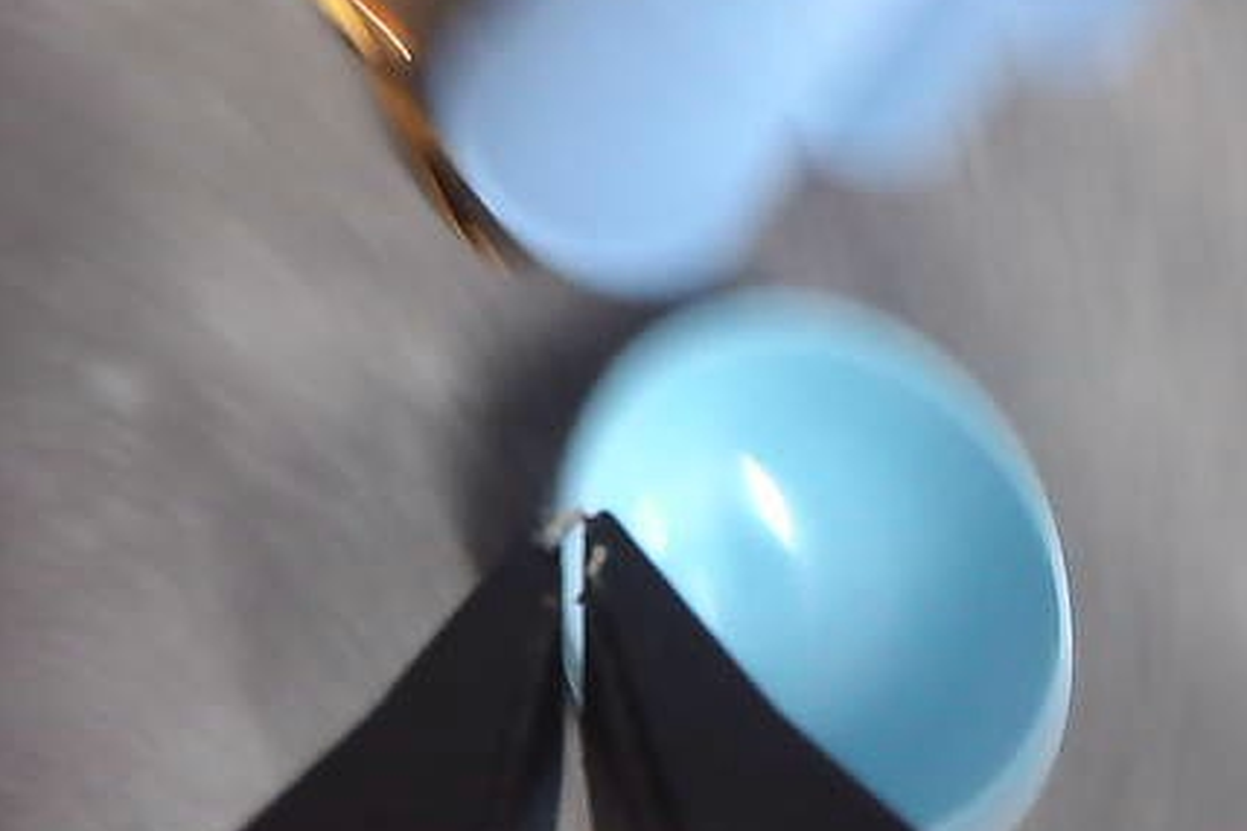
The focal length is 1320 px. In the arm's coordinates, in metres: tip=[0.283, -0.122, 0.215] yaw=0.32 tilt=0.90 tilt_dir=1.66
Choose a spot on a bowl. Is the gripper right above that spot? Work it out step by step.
Bowl: pixel (843, 546)
Where the gripper would land: (335, 805)
Error right in the picture ≈ 0.122 m
Error up in the picture ≈ 0.062 m
Picture right, in the arm's axes = (cos(yaw), sin(yaw)) = (cos(0.32), sin(0.32)) = (0.949, 0.315)
Picture up, in the arm's axes = (-sin(yaw), cos(yaw)) = (-0.315, 0.949)
Move = error right × picture right + error up × picture up = 0.122 × (0.949, 0.315) + 0.062 × (-0.315, 0.949) = (0.096, 0.097) m
Target = tip + move = (0.283, -0.122) + (0.096, 0.097) = (0.379, -0.025) m
Length of the move = √(0.096² + 0.097²) = 0.136 m
Lined up (within 0.02 m)? 0.136 ≥ 0.02, so no
